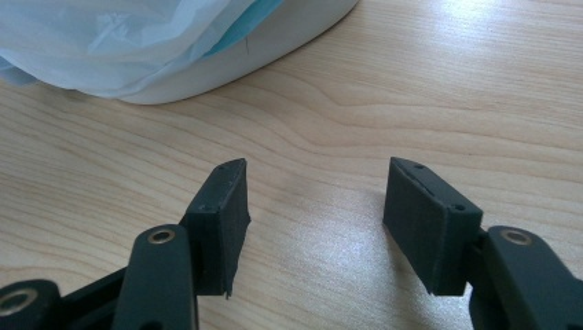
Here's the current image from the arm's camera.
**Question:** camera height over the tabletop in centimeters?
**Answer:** It's 10.8 cm up.

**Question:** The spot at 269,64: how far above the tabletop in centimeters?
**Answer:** It's 0.0 cm up.

